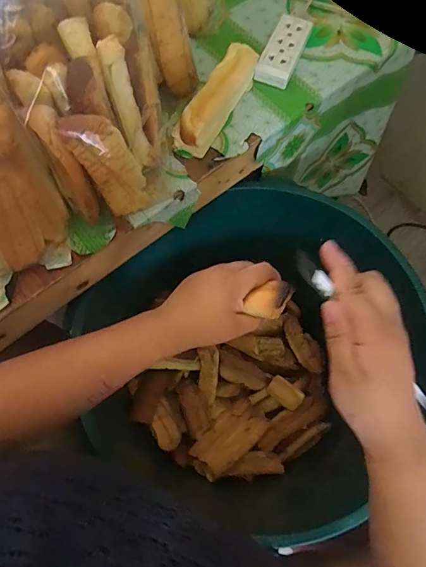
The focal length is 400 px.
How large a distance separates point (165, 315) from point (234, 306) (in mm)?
62

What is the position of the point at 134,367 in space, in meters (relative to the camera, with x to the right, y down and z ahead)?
(-0.068, 0.072, 0.342)

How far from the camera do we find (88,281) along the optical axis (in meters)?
0.467

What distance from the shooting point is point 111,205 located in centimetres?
41.7

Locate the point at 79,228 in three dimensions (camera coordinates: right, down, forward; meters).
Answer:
(-0.144, -0.059, 0.429)

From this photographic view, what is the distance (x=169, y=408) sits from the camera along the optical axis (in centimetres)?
69.3

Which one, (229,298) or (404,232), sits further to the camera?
(404,232)

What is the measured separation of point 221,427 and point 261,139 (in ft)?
1.550

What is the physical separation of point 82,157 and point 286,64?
1.005 feet

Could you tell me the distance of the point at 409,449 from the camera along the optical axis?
0.848ft

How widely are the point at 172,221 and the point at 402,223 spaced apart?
0.923 meters

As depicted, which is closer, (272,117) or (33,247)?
(33,247)

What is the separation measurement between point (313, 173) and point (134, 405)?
51.4 centimetres

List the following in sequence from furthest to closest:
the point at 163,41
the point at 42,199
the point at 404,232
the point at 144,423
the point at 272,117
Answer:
the point at 404,232 → the point at 144,423 → the point at 272,117 → the point at 163,41 → the point at 42,199

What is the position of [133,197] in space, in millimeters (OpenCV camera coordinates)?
(-83, -90, 418)

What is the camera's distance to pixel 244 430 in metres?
0.687

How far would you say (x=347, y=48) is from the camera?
1.732 feet

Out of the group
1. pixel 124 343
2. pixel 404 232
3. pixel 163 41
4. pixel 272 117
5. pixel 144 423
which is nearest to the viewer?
pixel 124 343

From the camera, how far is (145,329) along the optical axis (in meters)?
0.345

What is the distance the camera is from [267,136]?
0.482 m

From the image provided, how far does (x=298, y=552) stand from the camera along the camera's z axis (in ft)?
1.658

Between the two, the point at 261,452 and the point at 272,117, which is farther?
the point at 261,452

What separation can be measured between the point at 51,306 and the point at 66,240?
0.082 meters
